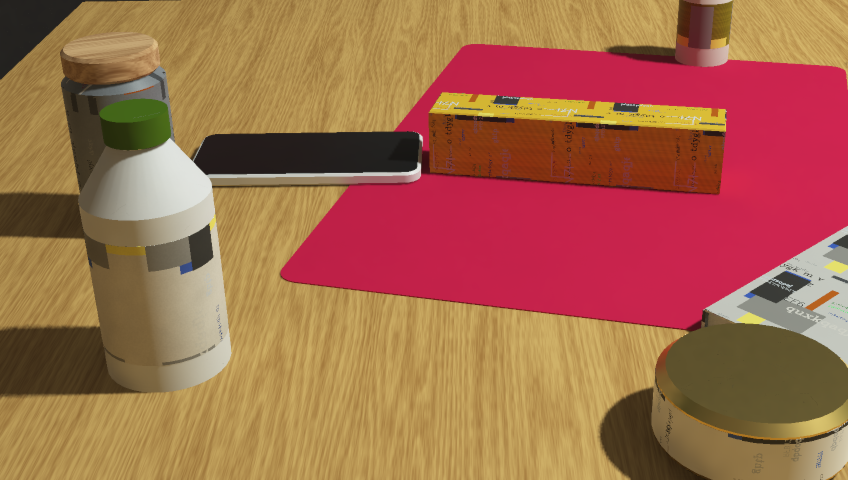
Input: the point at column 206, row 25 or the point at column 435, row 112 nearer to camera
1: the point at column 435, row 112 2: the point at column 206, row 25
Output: 1
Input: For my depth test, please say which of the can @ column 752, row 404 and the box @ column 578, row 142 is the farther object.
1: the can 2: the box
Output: 2
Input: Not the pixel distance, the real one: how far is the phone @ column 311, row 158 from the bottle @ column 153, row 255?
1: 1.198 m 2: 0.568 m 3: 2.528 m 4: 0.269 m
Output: 4
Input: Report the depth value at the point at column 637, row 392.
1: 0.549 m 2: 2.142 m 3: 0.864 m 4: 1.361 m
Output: 1
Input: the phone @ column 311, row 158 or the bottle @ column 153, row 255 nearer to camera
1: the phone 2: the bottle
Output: 2
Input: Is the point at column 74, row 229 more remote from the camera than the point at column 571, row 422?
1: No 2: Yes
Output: 2
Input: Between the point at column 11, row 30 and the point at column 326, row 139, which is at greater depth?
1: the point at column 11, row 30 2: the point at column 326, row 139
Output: 1
